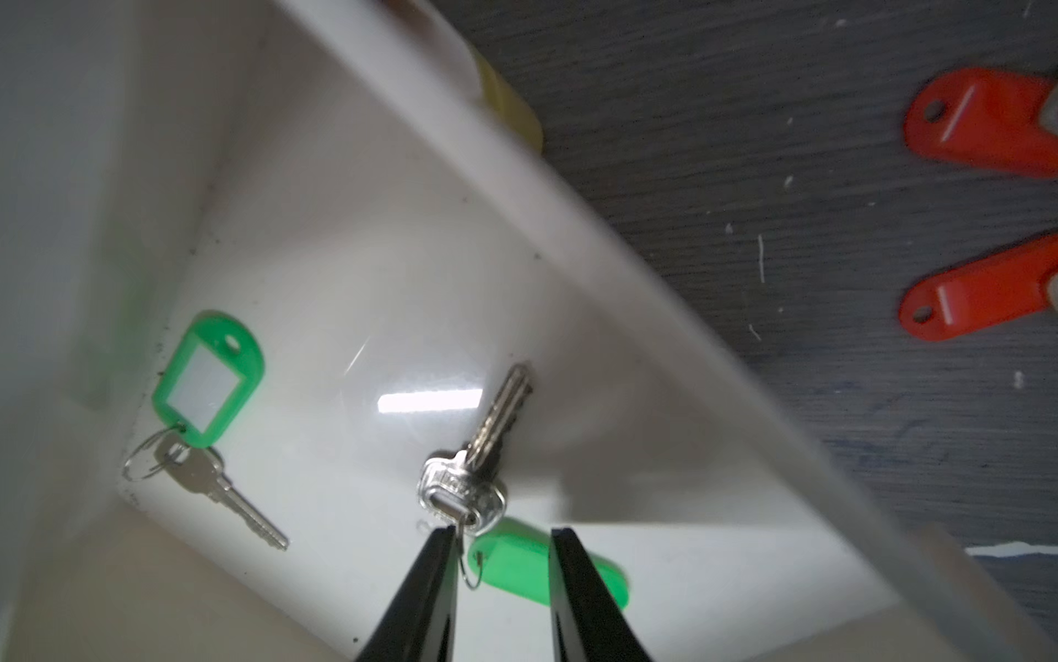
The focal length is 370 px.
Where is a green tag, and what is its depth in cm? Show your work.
Pixel: (215, 370)
Edges: (173, 355), (244, 404)
Size in pixels = √((244 − 173)² + (404 − 355)²) = 86 px
True size ≈ 2.4 cm
Distance = focal length × true size / size in pixels = 370 × 2.4 / 86 = 10.3 cm
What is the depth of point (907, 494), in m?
0.147
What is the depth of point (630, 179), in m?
0.135
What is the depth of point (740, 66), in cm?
11.7
